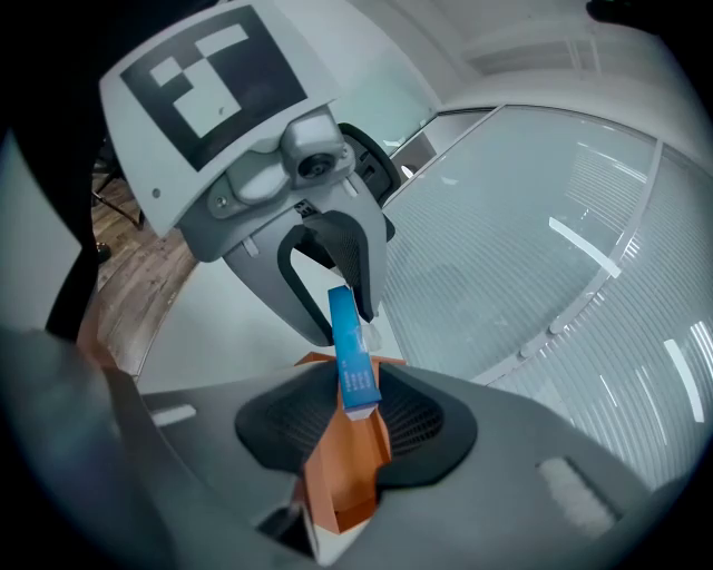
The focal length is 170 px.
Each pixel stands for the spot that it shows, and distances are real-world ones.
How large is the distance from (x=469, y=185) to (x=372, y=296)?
0.917 meters

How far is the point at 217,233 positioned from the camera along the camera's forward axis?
0.085 metres

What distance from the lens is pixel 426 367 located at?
1.611 ft

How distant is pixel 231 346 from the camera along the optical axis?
21.0 cm

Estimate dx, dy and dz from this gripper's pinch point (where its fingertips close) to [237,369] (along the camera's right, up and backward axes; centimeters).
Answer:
(-16.5, -7.7, -8.9)

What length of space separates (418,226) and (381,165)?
42.7 centimetres

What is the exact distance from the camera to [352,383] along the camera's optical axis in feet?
0.262

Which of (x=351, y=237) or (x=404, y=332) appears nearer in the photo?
(x=351, y=237)

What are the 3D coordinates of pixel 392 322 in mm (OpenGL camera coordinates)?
(151, -178, -672)

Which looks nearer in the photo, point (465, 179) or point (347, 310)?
point (347, 310)

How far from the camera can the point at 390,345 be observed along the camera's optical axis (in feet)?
1.820

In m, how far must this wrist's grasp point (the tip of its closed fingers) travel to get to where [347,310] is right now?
0.033

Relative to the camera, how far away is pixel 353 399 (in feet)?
0.241

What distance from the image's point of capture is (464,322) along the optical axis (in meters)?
0.483

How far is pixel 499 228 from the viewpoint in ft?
1.672

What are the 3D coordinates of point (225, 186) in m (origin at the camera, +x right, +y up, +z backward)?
(-0.076, 0.054, -0.075)

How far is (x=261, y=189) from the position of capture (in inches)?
3.23

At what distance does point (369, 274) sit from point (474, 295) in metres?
0.536

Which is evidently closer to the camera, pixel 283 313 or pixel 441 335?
pixel 283 313

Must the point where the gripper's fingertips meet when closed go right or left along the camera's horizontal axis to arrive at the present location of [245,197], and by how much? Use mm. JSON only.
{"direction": "left", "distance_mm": 56}

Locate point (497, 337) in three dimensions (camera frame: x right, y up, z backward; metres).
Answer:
(0.411, -0.171, -0.388)

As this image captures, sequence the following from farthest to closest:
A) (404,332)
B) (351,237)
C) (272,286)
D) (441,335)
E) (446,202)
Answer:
1. (446,202)
2. (404,332)
3. (441,335)
4. (351,237)
5. (272,286)

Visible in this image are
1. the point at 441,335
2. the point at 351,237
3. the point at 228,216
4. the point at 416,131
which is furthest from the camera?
the point at 416,131

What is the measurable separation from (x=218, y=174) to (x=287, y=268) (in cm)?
7.3

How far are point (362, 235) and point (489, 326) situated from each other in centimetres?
52.9

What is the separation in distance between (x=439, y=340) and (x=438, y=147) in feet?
6.497

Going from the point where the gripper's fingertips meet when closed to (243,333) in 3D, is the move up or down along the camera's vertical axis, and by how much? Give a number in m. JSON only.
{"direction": "down", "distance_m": 0.036}
